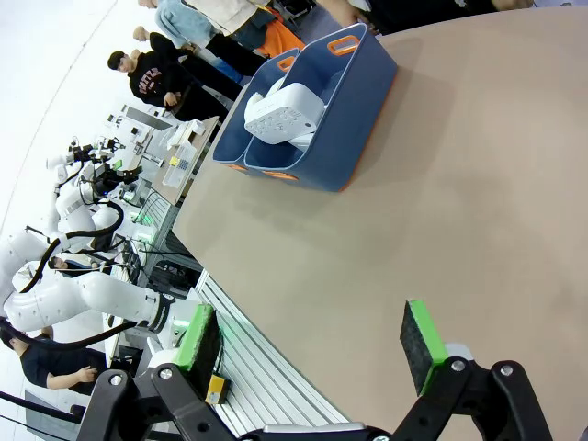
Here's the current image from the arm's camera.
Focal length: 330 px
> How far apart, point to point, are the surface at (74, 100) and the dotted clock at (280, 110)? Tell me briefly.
The straight-line distance between the surface at (74, 100) and the dotted clock at (280, 110) is 487 centimeters.
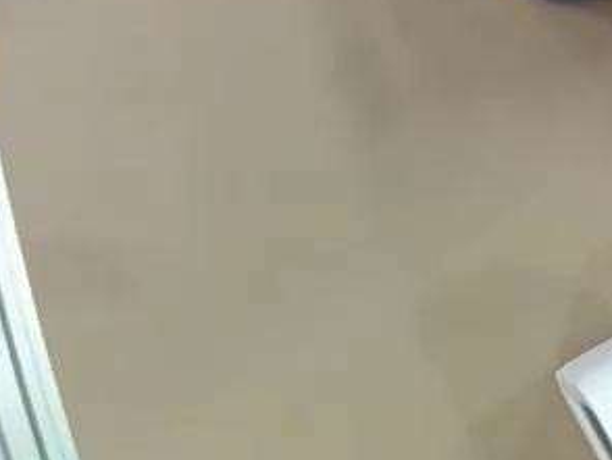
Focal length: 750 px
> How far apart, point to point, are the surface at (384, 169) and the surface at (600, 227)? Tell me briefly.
The straight-line distance between the surface at (384, 169) and the surface at (600, 227) is 9 centimeters.
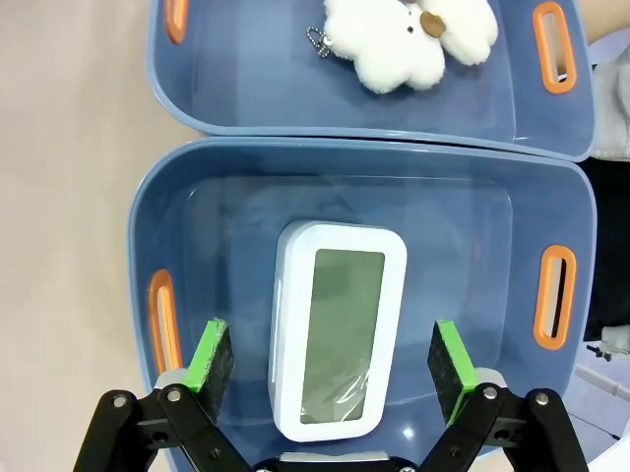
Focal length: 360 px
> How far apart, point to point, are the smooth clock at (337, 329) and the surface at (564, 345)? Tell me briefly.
The straight-line distance between the smooth clock at (337, 329) and the surface at (564, 345) is 17 centimeters.
